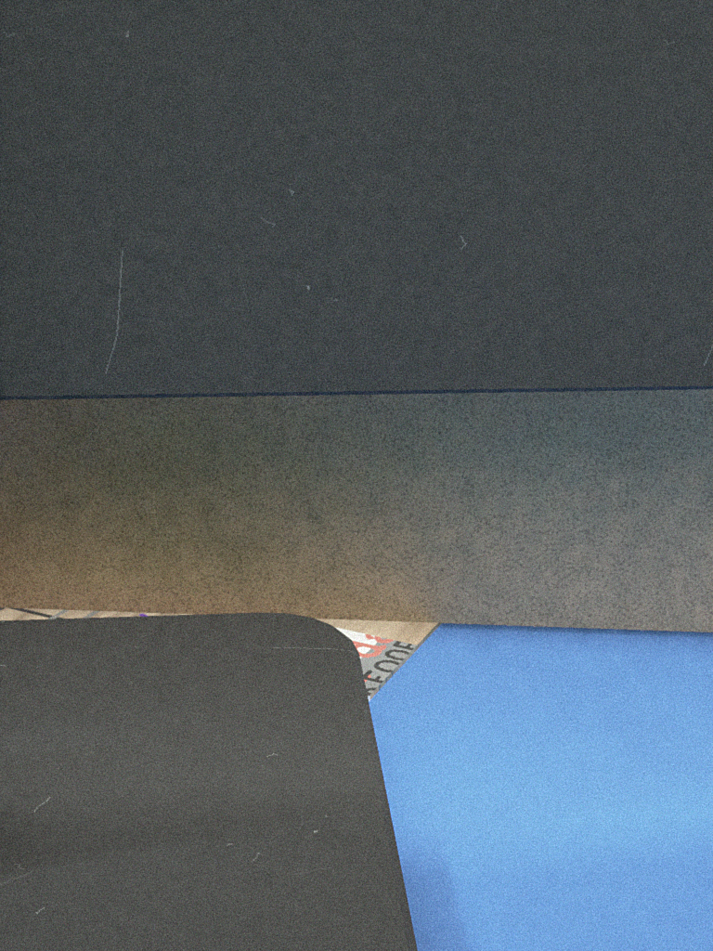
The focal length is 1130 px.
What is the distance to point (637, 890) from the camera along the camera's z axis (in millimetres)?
226

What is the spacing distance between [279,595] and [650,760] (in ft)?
0.40

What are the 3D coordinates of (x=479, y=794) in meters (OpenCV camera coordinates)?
(0.028, 0.073, 0.257)

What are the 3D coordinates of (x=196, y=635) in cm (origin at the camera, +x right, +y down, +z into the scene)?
(-4.4, 4.4, 30.8)

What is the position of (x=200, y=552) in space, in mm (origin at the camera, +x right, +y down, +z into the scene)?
(-47, 23, 338)

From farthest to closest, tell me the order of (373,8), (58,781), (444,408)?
1. (444,408)
2. (58,781)
3. (373,8)

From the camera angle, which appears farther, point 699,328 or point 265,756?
point 265,756

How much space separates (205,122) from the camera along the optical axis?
7.78 inches

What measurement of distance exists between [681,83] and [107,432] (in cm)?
19.0

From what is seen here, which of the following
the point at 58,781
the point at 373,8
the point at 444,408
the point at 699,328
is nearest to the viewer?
the point at 373,8

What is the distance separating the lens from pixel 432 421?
1.051ft

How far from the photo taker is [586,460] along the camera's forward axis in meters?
0.32

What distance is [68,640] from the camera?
1.000 ft

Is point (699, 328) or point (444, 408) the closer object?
point (699, 328)

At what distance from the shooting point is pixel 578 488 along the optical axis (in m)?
0.32

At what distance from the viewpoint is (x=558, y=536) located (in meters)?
0.33

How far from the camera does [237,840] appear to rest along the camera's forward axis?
0.22 meters

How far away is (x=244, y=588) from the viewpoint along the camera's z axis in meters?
0.34

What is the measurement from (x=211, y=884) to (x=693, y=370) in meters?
0.13

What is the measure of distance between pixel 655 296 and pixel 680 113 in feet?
0.11

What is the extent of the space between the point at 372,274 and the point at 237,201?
2.8 centimetres

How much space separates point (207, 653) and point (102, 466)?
6.9 cm

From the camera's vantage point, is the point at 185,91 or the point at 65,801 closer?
the point at 185,91
